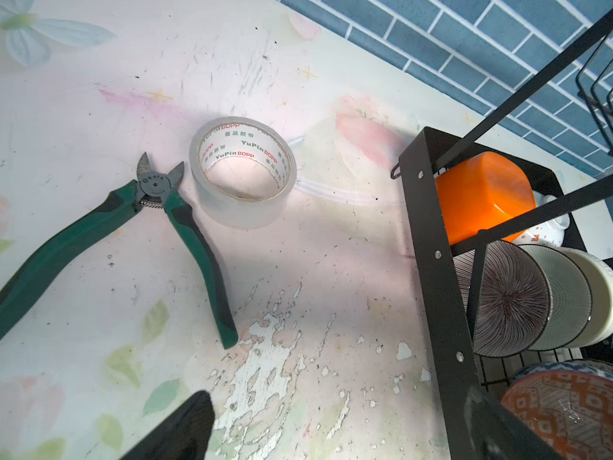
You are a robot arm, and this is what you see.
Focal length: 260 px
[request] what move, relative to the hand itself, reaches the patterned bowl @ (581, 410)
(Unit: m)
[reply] Right by 0.233 meters, down by 0.146 meters and forward by 0.090 meters
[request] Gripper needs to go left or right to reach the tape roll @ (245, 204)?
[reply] Left
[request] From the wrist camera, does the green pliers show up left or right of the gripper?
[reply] Left
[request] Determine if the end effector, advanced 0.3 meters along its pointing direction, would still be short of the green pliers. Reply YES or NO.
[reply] NO
